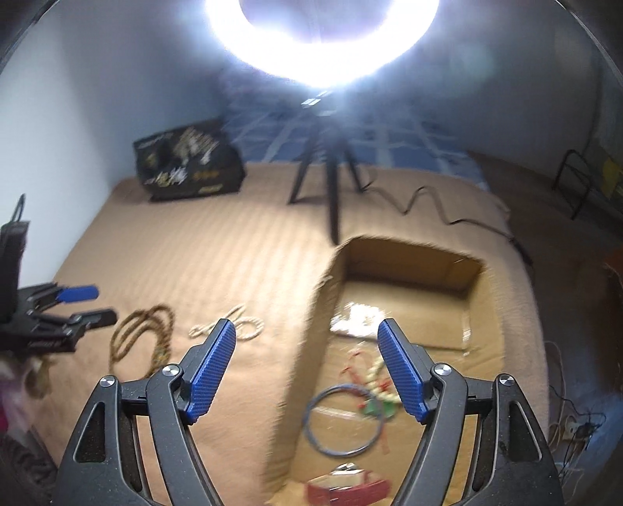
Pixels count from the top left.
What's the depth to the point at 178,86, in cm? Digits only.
66.9
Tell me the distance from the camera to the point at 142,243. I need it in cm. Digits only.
38.2
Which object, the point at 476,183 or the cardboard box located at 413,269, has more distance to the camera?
point at 476,183
